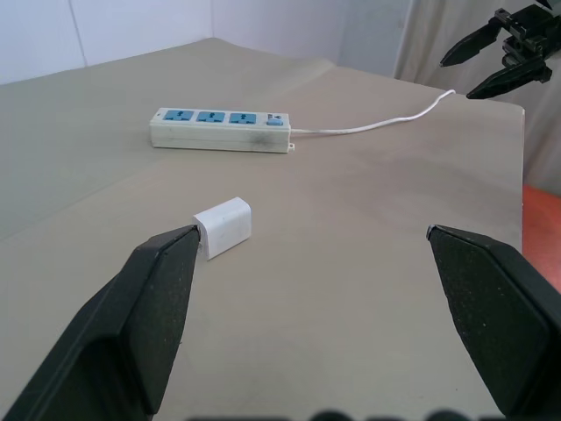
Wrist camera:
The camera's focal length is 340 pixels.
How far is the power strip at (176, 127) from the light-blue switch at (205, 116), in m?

0.042 m

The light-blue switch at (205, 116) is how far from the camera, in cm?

43.5 cm

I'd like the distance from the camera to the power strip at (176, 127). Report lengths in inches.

16.3 in

